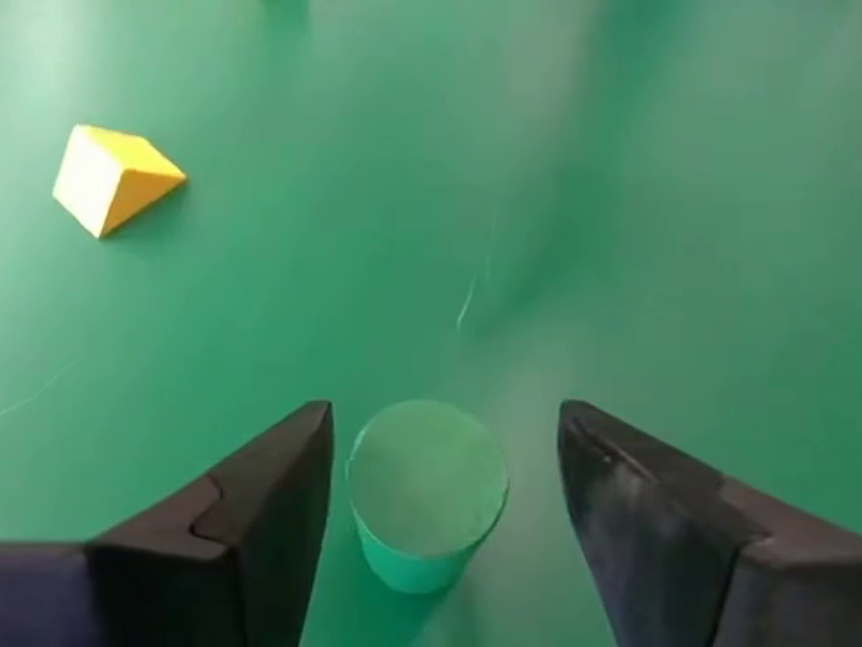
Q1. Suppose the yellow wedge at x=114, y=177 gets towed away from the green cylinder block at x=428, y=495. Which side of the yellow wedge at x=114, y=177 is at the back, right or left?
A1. right

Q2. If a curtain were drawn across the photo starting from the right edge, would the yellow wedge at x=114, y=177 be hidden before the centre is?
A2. no

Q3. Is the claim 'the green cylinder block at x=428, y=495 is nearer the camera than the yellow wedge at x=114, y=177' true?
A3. yes

